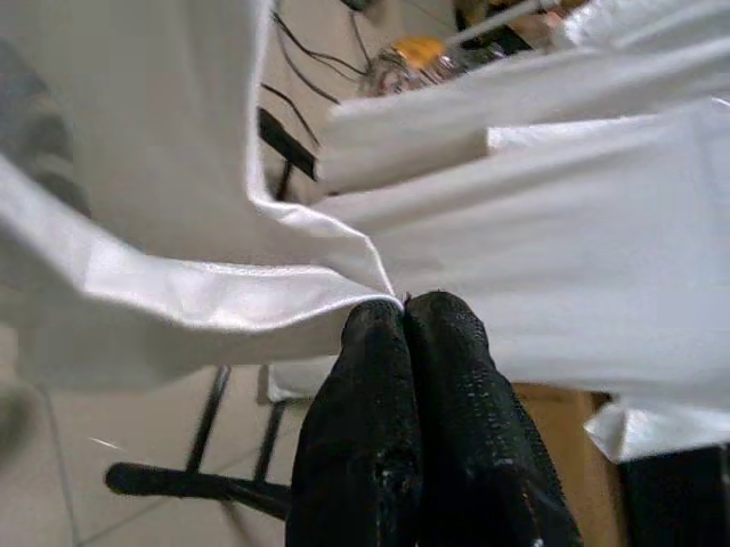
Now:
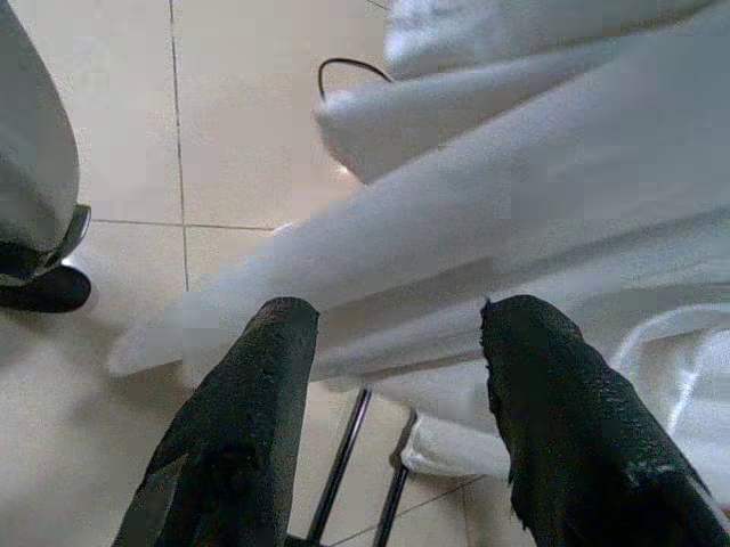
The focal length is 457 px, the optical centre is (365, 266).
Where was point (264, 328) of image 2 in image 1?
on the gripper
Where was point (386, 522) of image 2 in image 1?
[268, 444]
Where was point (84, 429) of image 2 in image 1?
out of view
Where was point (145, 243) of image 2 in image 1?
out of view
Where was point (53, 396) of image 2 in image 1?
out of view
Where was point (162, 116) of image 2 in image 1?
out of view
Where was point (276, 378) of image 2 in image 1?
on the gripper
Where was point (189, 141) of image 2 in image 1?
out of view
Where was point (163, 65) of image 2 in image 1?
out of view
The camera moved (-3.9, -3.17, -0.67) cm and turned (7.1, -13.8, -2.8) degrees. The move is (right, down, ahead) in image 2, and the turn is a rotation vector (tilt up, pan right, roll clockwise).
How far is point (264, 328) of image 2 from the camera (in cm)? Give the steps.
Match in image 1: it moves with the camera, so can't triangulate
Depth by eye ≈ 8.3 cm
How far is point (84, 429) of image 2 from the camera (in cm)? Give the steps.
Match in image 1: out of view, so can't triangulate
Depth by eye ≈ 59.3 cm
